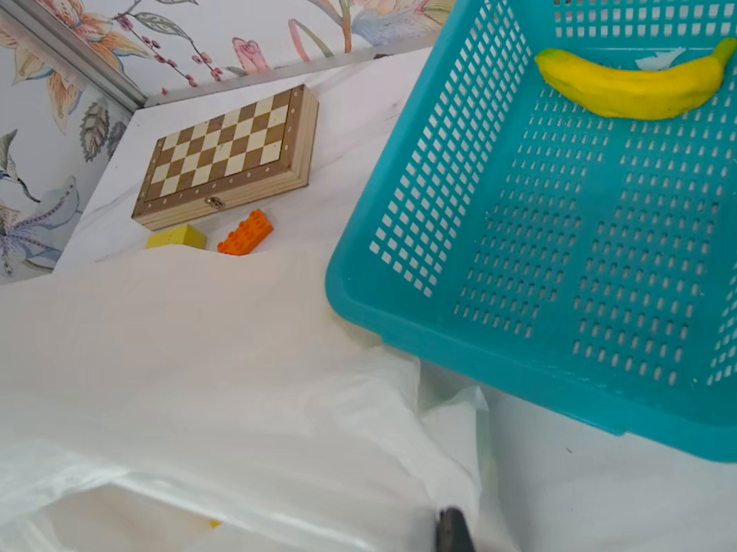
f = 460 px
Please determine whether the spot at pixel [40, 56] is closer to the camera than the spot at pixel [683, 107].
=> No
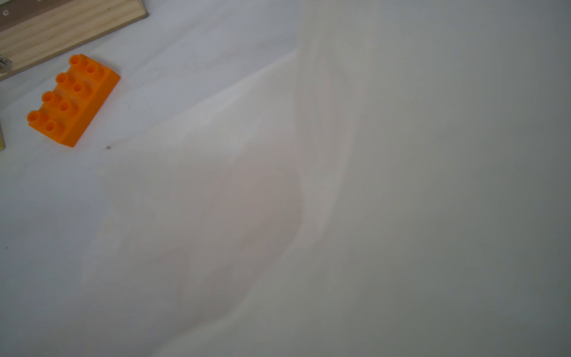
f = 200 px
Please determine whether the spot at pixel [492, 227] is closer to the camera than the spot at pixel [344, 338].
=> No
